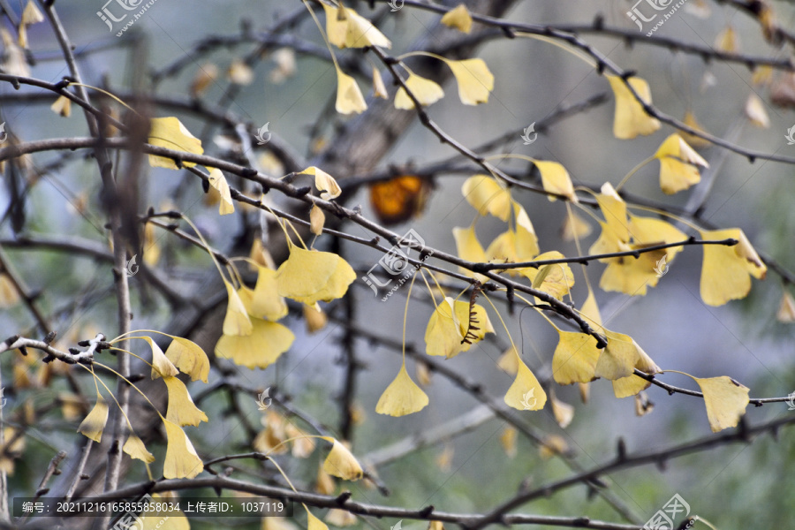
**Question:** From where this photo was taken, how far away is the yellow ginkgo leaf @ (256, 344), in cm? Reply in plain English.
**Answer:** Relative to the camera, the yellow ginkgo leaf @ (256, 344) sits at a depth of 51.7 cm.

